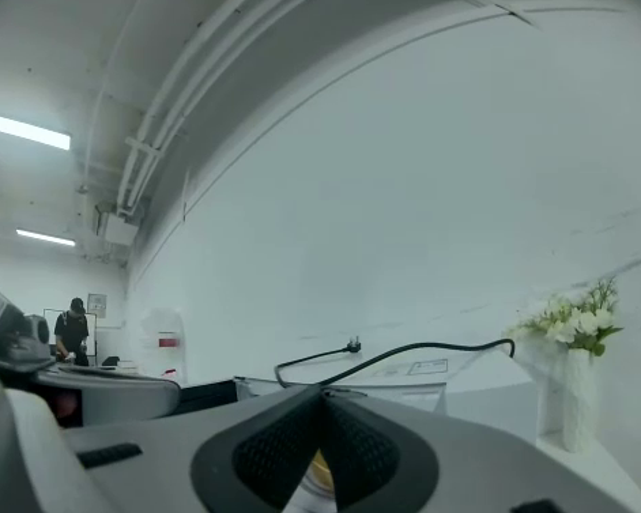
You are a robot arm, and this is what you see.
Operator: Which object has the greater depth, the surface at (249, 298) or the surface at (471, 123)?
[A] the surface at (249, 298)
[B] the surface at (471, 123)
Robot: A
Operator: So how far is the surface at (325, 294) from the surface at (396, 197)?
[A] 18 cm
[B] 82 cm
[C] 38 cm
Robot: C
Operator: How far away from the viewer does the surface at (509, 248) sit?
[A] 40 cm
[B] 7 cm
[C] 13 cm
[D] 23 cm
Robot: A
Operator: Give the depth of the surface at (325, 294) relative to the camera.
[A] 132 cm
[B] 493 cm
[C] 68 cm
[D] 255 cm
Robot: C
